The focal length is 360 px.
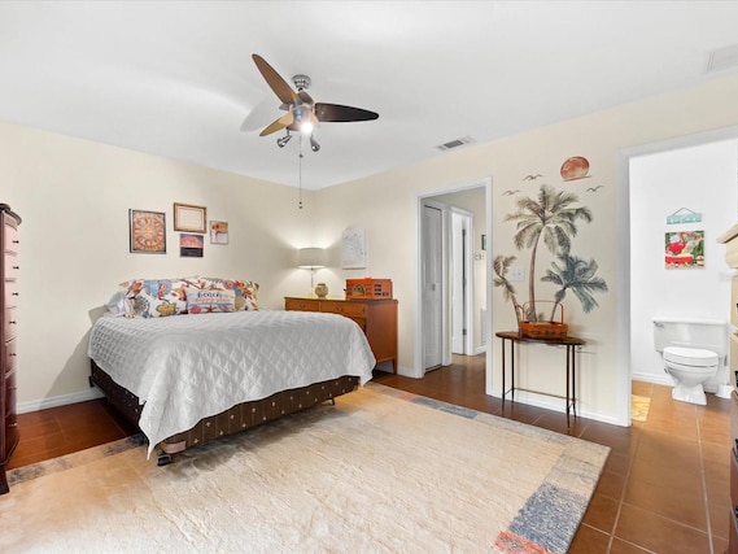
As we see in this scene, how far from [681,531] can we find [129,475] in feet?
8.95

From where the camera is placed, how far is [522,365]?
3.34 meters

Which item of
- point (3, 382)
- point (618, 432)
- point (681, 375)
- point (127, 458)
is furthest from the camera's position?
point (681, 375)

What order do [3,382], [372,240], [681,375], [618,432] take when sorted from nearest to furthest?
[3,382] → [618,432] → [681,375] → [372,240]

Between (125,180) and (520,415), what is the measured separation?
426cm

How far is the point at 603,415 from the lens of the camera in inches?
114

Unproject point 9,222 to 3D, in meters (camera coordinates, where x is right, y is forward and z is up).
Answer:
(-2.01, 1.91, 0.30)

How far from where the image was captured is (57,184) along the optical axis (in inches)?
122

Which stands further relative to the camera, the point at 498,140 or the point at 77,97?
the point at 498,140

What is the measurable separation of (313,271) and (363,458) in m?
3.42

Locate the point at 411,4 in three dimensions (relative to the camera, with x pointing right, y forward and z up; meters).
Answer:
(0.20, 1.73, 1.30)

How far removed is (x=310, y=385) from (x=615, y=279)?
8.10 feet

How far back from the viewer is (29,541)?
1427 millimetres

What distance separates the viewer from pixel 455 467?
82.8 inches

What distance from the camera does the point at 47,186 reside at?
10.0 feet

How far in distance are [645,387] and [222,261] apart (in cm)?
481

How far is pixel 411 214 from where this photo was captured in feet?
13.7

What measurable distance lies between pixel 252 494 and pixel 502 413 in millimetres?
2082

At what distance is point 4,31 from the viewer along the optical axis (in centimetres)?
180

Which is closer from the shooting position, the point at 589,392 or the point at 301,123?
the point at 301,123

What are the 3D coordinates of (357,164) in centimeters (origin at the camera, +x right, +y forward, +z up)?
(-14, 411, 129)

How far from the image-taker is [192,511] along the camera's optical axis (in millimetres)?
1649

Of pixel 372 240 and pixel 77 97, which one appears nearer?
pixel 77 97
